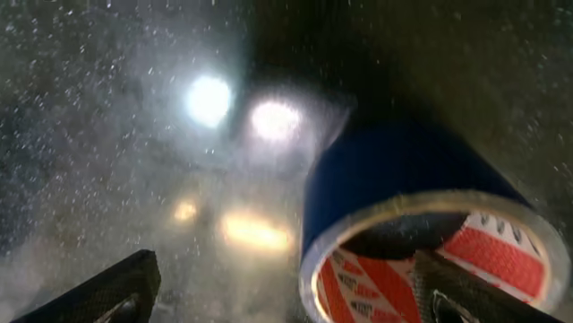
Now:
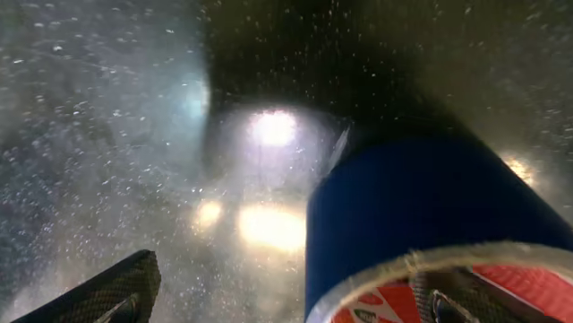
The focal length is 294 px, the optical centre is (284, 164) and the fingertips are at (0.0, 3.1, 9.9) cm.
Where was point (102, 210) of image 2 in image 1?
[117, 163]
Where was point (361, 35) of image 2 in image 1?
[372, 25]
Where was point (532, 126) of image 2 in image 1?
[501, 122]
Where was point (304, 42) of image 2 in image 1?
[323, 26]
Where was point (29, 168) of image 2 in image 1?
[56, 115]
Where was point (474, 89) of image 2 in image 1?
[457, 83]
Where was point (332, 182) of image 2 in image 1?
[332, 153]
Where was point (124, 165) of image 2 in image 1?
[146, 121]
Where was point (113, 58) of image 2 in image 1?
[157, 20]
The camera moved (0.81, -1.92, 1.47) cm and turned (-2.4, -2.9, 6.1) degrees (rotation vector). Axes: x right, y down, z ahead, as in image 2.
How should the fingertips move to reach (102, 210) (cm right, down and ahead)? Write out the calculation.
Same point in image 1: (117, 163)
Lens distortion: small
Without the rotation = (117, 163) rotated by (2.4, 2.9, -6.1) degrees = (136, 167)
Disparity in y = 167 − 210 = -43 px
Pixels from centre = 167 − 164 = 3 px
Depth = (focal length × move down − pixels from centre × move ahead) / disparity = (294 × (-1.92) − 3 × 1.47) / (-43) = (-564.48 − 4.41) / (-43) = -568.89 / (-43) = 13.2 cm
Right of the camera = (x − centre x) × depth / focal length = (102 − 284) × 13.2 / 294 = -8.2 cm
Down from the camera = (y − centre y) × depth / focal length = (210 − 164) × 13.2 / 294 = 2.1 cm
From the fingertips = (right, down, depth) − fingertips = (-8.2, 2.1, 13.2) − (0.0, 3.1, 9.9) = (-8.2, -1.0, 3.3) cm
Is that point where the fingertips would close? no
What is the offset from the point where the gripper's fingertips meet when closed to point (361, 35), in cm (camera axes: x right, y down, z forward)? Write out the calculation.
Same point in image 1: (372, 25)
Lens distortion: small
Without the rotation = (372, 25) rotated by (2.4, 2.9, -6.1) degrees = (374, -2)
Disparity in y = -2 − 35 = -37 px
Pixels from centre = -2 − 164 = -166 px
Depth = (focal length × move down − pixels from centre × move ahead) / disparity = (294 × (-1.92) − (-166) × 1.47) / (-37) = (-564.48 − (-244.02)) / (-37) = -320.46 / (-37) = 8.7 cm
Right of the camera = (x − centre x) × depth / focal length = (361 − 284) × 8.7 / 294 = 2.3 cm
Down from the camera = (y − centre y) × depth / focal length = (35 − 164) × 8.7 / 294 = -3.8 cm
From the fingertips = (right, down, depth) − fingertips = (2.3, -3.8, 8.7) − (0.0, 3.1, 9.9) = (2.3, -6.9, -1.2) cm
Is that point where the fingertips would close? no
